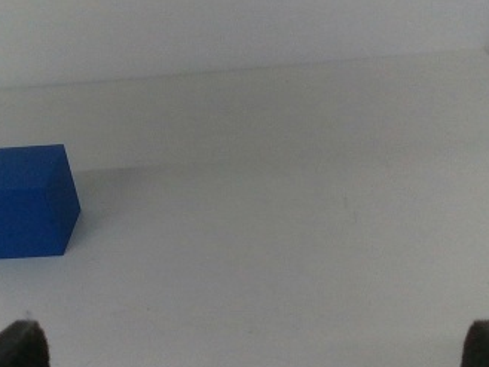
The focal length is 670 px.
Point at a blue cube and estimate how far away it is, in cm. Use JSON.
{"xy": [18, 190], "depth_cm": 38.9}
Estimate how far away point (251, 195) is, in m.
0.46
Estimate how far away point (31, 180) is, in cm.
39.5
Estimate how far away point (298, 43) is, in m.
0.63
